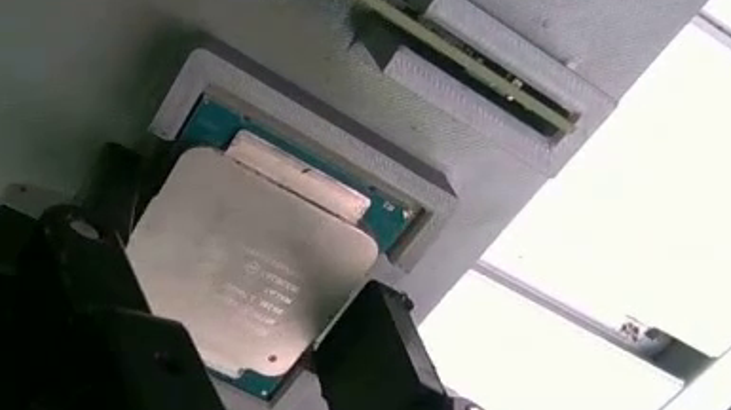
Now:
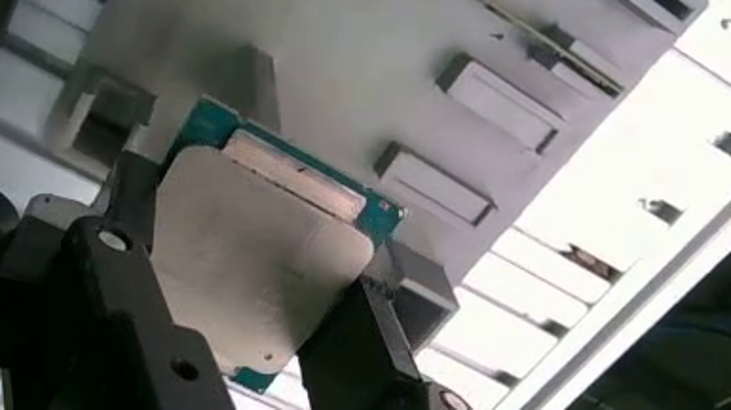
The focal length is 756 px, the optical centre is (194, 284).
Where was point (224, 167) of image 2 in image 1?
moved
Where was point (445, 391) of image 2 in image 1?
moved
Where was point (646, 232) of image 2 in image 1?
[638, 395]
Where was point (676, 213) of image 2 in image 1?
[699, 360]
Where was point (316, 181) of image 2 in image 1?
moved
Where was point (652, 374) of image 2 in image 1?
out of view
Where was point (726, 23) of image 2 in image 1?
out of view
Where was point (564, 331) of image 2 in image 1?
out of view
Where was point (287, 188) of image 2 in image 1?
moved
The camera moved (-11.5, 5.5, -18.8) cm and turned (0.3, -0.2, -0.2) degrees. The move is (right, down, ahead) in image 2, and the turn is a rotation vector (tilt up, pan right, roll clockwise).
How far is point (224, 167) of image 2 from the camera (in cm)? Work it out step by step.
In image 1: it moved, so can't triangulate
Depth ≈ 13.6 cm
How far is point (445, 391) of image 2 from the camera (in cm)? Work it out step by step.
In image 1: it moved, so can't triangulate
Depth ≈ 12.4 cm
